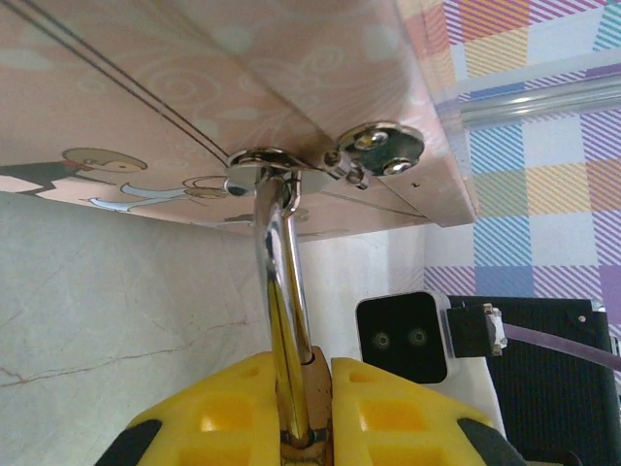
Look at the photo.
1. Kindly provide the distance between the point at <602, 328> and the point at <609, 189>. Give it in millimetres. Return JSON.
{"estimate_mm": 318}
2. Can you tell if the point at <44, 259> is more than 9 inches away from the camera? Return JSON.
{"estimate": false}
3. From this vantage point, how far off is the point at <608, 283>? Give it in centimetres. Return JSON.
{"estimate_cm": 57.1}
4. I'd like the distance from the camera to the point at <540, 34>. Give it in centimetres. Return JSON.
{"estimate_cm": 54.8}
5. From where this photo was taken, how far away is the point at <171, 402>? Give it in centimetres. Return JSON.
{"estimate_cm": 6.9}
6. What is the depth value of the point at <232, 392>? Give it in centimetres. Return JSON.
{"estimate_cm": 7.2}
